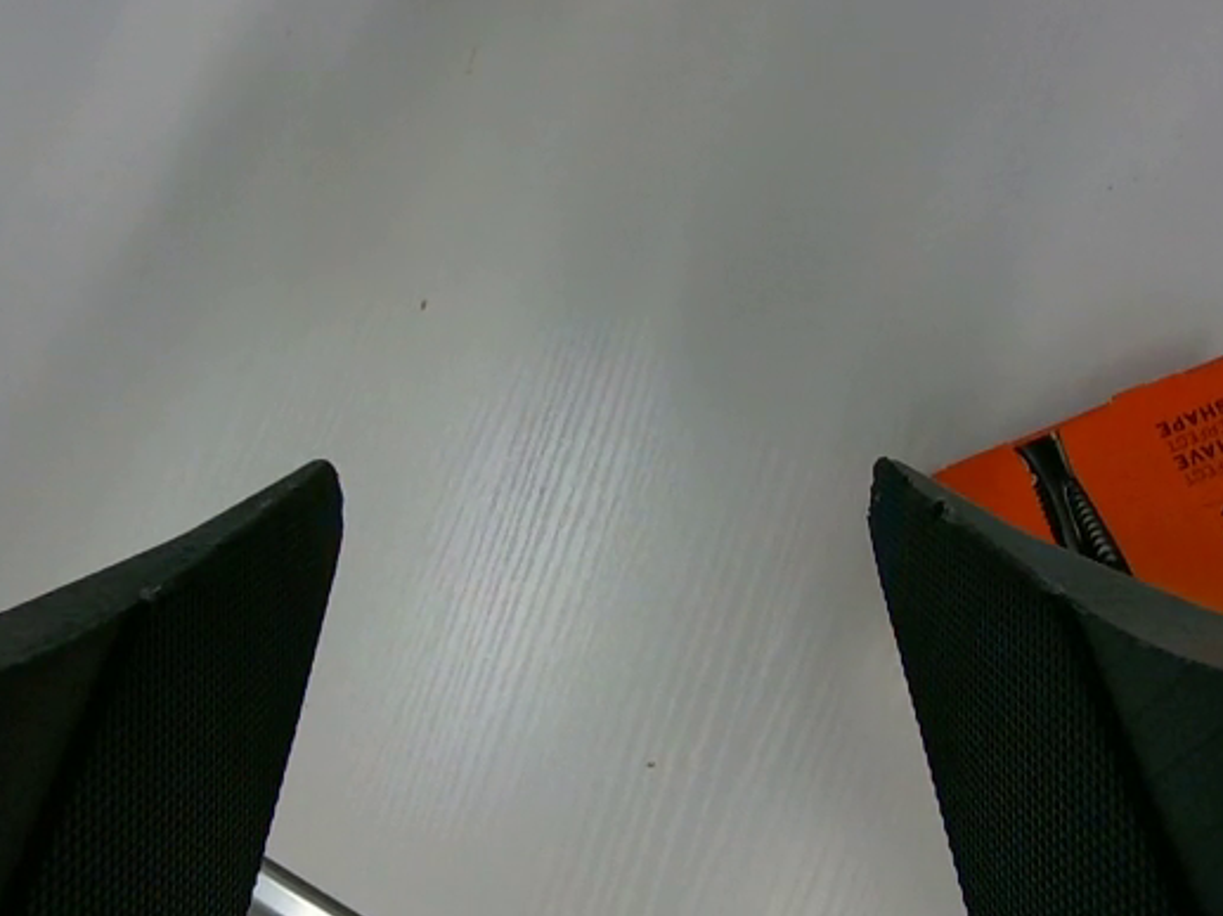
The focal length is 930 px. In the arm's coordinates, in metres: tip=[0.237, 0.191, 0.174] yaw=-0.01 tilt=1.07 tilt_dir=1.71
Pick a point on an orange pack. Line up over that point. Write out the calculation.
Orange pack: pixel (1174, 486)
Where the gripper would land: (732, 506)
Offset right in the image ≈ 0.126 m
Offset up in the image ≈ 0.003 m
Image right, in the arm's axes = (cos(yaw), sin(yaw)) = (cos(-0.01), sin(-0.01)) = (1.000, -0.010)
Image up, in the arm's axes = (-sin(yaw), cos(yaw)) = (0.010, 1.000)
Move = offset right * image right + offset up * image up = 0.126 * (1.000, -0.010) + 0.003 * (0.010, 1.000) = (0.126, 0.002) m
Target = tip + move = (0.237, 0.191) + (0.126, 0.002) = (0.363, 0.193) m
Distance to move = sqrt(0.126^2 + 0.002^2) = 0.126 m
Already lined up (within 0.02 m)? 0.126 >= 0.02, so no
